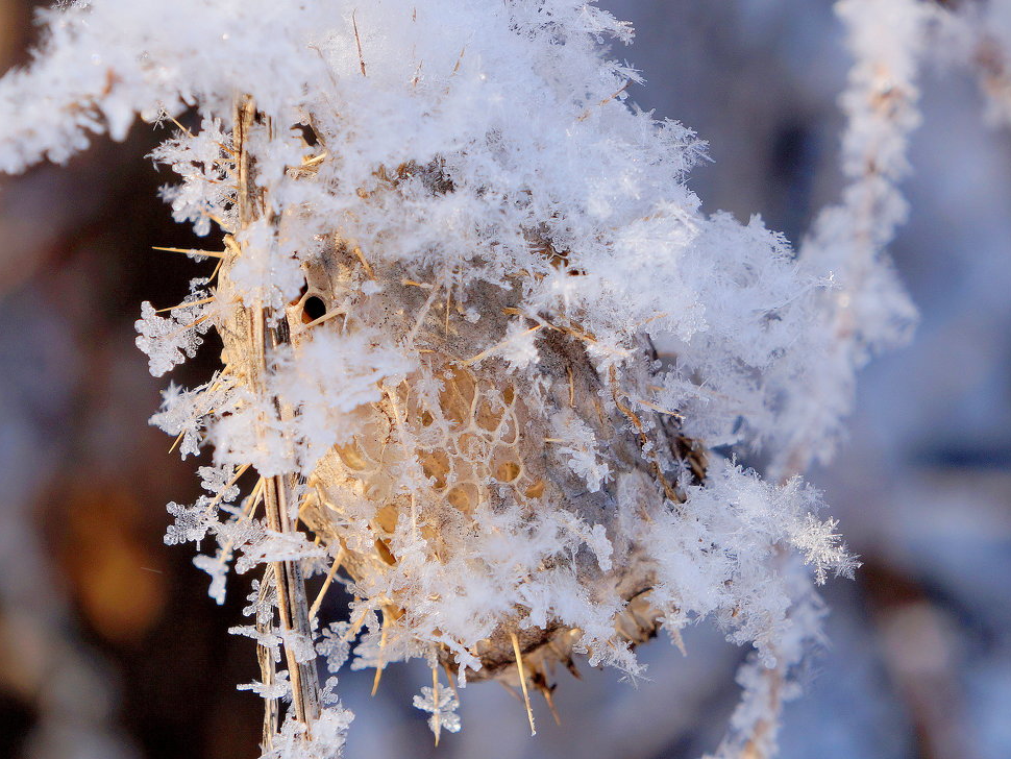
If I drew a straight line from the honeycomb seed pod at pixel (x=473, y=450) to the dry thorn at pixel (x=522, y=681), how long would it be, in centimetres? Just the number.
1.8

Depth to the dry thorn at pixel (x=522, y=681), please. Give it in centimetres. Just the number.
6.1

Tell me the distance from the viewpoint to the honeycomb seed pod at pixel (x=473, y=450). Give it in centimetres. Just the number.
5.8

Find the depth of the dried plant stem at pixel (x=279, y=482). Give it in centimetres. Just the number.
5.3

